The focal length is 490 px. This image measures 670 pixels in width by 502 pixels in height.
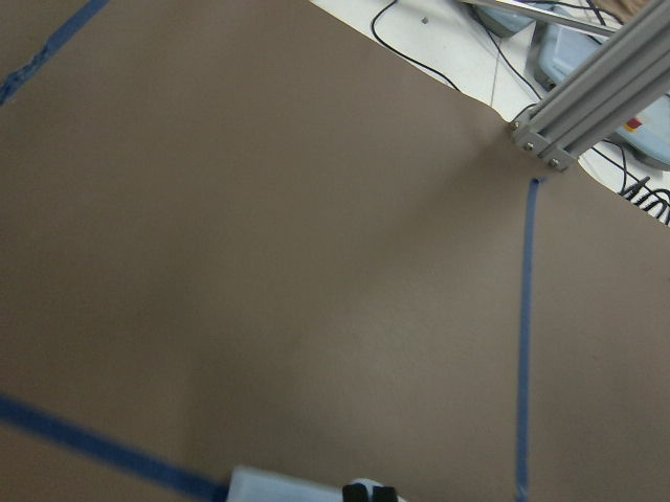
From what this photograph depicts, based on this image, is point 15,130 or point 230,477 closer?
point 230,477

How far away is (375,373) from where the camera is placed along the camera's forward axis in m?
0.317

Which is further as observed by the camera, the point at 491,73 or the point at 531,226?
the point at 491,73

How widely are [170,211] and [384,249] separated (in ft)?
0.507

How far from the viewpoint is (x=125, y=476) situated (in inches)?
9.29

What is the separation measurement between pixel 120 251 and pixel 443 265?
232mm

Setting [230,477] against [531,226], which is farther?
[531,226]

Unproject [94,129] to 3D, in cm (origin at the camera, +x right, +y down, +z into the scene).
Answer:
(-15.4, -8.0, 31.1)

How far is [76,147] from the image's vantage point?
0.300 metres

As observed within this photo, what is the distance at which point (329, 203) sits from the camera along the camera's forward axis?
0.363m

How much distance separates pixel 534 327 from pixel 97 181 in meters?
0.337

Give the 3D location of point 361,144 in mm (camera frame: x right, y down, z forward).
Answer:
(22, -90, 403)

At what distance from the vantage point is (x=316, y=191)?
1.190ft

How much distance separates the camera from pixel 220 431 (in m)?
0.263

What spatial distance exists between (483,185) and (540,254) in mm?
80

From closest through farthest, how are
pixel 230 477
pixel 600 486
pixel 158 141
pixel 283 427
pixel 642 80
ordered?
pixel 230 477 → pixel 283 427 → pixel 158 141 → pixel 600 486 → pixel 642 80

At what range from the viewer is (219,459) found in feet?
0.842

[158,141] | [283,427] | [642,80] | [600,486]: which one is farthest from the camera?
[642,80]

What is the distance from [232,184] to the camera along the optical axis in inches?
13.19

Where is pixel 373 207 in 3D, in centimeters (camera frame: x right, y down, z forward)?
(2.9, -3.6, 37.9)

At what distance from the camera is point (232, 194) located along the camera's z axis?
0.332 meters

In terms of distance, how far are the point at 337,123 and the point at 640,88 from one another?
0.830 feet

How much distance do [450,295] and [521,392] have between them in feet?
0.288
